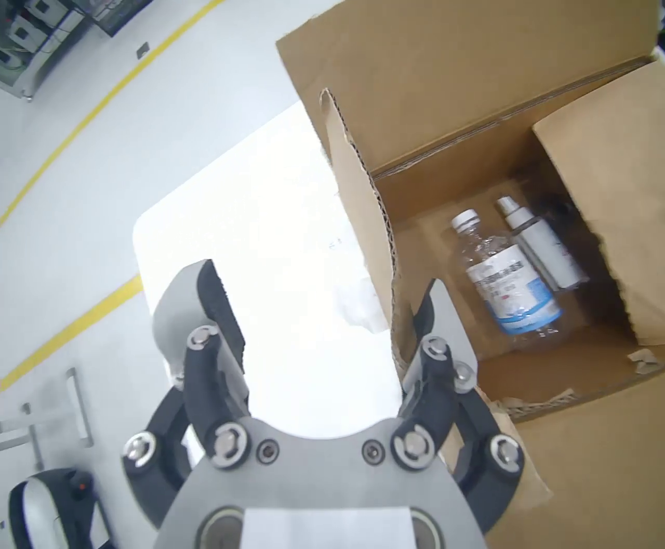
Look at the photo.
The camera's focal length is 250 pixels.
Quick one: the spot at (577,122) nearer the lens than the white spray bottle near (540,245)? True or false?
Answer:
true
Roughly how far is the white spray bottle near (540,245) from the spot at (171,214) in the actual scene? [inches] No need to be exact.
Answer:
About 25 in, straight-line.
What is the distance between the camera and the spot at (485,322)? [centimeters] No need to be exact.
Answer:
The depth is 33 cm.
